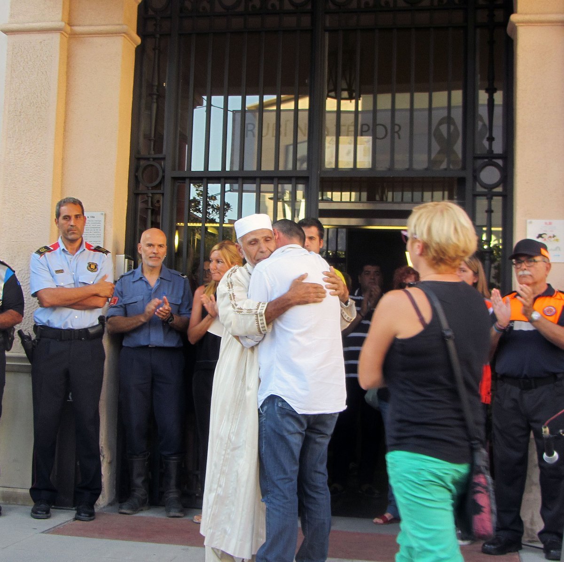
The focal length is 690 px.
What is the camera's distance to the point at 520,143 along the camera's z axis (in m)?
4.98

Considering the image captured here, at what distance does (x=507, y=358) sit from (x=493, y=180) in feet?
5.06

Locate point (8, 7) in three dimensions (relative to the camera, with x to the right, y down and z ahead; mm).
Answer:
(-2272, -2272, 5766)

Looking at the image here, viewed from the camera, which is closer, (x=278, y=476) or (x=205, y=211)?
(x=278, y=476)

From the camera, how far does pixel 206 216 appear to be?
5777mm

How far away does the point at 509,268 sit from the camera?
5191 millimetres

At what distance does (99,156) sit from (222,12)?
1.62 meters

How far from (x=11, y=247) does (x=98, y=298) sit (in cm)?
97

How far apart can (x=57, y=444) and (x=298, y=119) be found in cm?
317

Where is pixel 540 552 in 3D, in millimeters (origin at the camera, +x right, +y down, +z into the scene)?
(1675, 1757, 4496)

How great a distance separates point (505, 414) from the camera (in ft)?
14.8

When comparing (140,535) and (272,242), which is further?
(140,535)

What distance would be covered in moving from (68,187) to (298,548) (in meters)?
3.21

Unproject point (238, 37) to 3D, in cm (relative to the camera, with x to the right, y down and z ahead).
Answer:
(-37, -204, 582)

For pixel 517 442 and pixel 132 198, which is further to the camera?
pixel 132 198

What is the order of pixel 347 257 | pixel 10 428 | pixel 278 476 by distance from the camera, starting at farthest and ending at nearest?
pixel 347 257 > pixel 10 428 > pixel 278 476

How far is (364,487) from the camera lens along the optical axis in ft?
18.8

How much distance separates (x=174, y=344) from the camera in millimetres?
5188

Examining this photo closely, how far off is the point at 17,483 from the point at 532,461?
3.77 metres

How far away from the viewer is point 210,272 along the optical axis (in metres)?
5.24

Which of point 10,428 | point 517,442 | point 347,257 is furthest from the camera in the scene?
point 347,257

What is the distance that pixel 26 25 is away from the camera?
215 inches

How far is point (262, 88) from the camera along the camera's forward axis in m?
5.78
